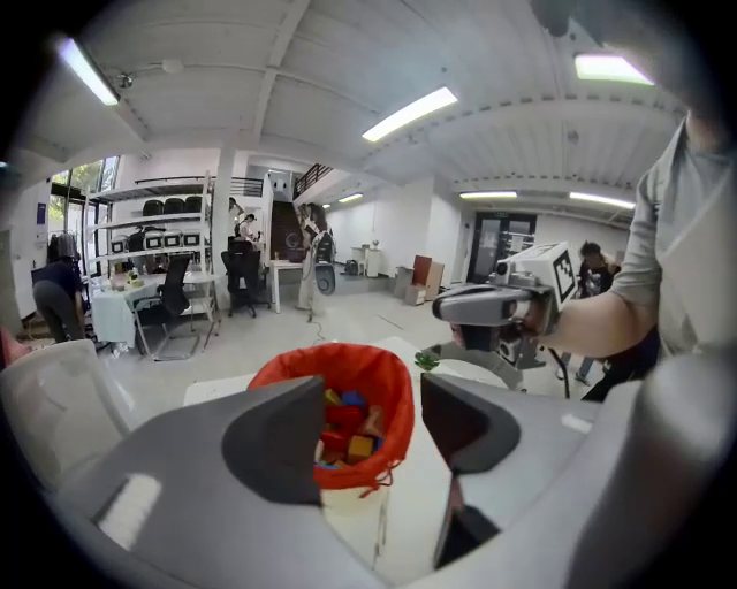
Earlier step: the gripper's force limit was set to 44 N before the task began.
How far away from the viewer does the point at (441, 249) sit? 3.96 metres.
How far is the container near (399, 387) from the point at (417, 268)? 3.64 metres.
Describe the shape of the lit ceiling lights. The ceiling lights are long, narrow rectangles.
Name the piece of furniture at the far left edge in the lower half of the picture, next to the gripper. It is a chair with a pale, rounded backrest.
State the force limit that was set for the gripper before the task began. 44 N
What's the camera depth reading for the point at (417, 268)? 3.65 metres.
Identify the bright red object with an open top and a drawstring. It is a fabric bag or basket holding colourful blocks.
